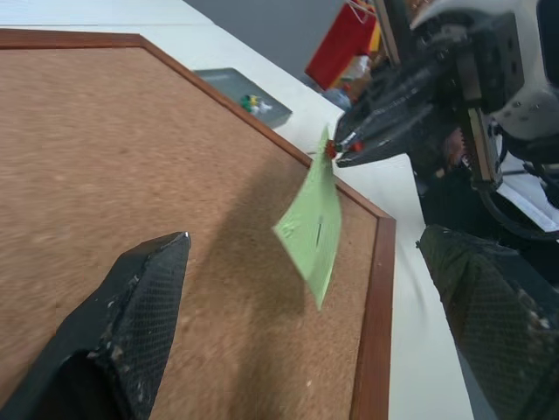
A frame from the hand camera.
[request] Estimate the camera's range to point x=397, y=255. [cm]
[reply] 29.4 cm
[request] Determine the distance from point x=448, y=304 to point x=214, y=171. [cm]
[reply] 16.3 cm
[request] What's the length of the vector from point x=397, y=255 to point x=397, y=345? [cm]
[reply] 10.2 cm
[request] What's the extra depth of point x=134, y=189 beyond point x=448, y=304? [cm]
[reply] 8.1 cm
